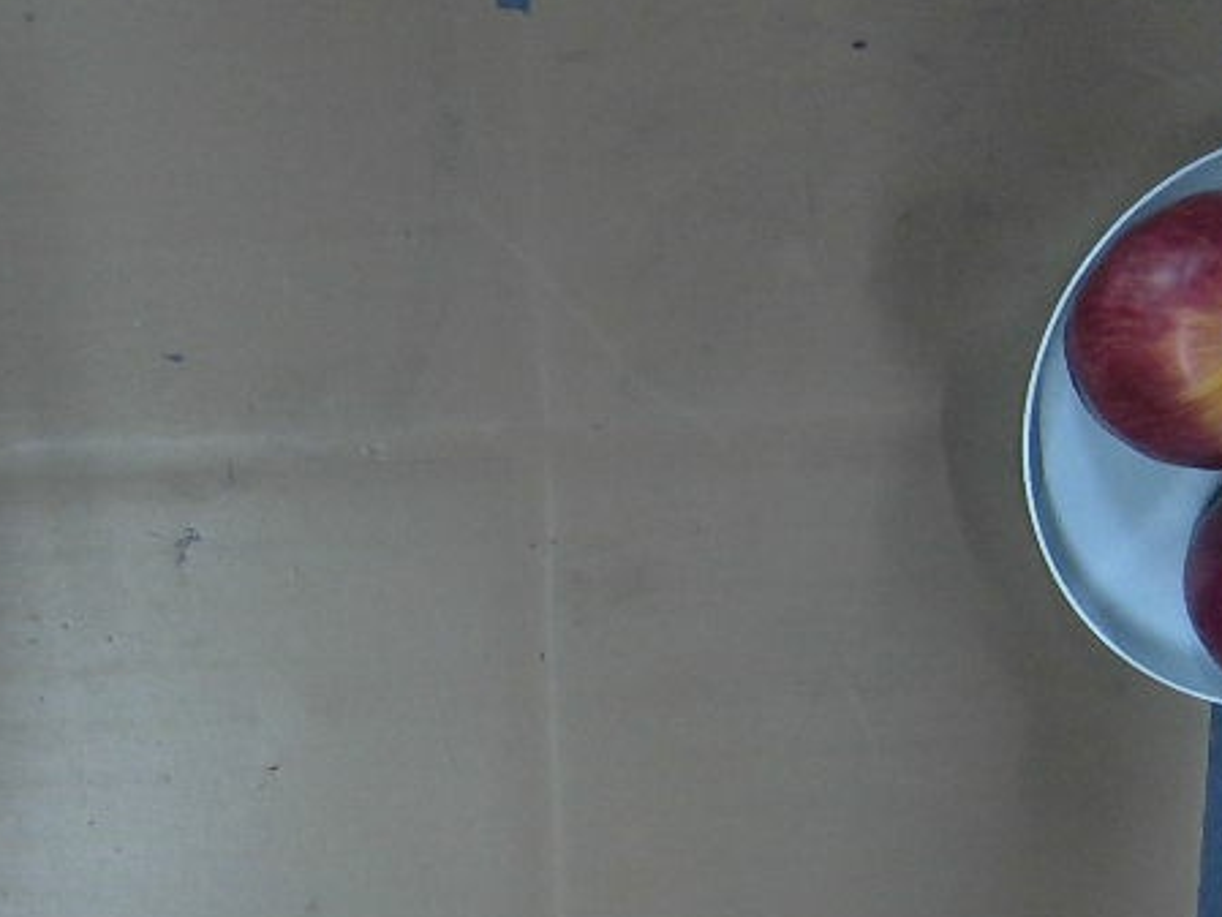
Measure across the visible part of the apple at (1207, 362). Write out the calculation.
Real span ≈ 7.7 cm
Edges: (1207, 194), (1207, 466)
Apparent span = 466 − 194 = 272 px
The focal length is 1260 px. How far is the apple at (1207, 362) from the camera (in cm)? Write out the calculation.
Distance = focal length × real span / apparent span = 1260 × 7.7 / 272 = 35.7 cm
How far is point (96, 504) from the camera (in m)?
0.42
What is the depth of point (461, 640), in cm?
42.7
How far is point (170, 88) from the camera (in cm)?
39.6
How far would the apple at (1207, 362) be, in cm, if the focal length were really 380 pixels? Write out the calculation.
Distance = focal length × real span / apparent span = 380 × 7.7 / 272 = 10.8 cm
